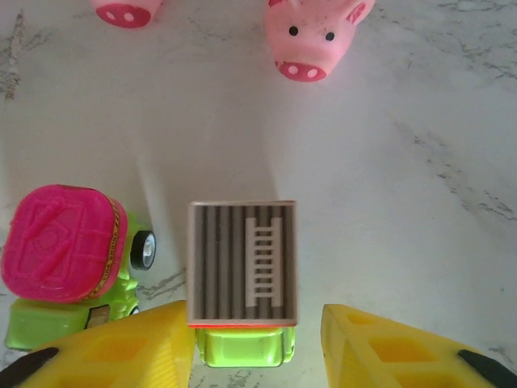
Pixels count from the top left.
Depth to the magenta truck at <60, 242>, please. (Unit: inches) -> about 3.0 in
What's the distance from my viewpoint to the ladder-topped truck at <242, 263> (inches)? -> about 3.0 in
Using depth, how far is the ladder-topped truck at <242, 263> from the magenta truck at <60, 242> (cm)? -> about 4.4 cm
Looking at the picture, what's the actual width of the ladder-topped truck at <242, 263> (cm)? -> about 2.5 cm
